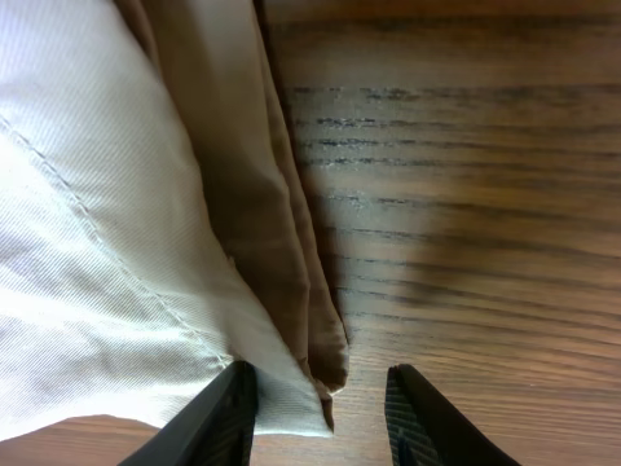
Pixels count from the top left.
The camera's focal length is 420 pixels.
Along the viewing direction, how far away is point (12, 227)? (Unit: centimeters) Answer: 8.5 centimeters
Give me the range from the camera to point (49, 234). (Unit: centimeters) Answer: 8.4 centimeters
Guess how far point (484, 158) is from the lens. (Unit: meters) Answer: 0.067 meters
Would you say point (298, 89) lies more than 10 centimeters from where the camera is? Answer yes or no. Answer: No
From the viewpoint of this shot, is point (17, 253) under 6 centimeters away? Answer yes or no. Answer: No
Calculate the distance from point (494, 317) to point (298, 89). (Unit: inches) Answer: 2.8 inches
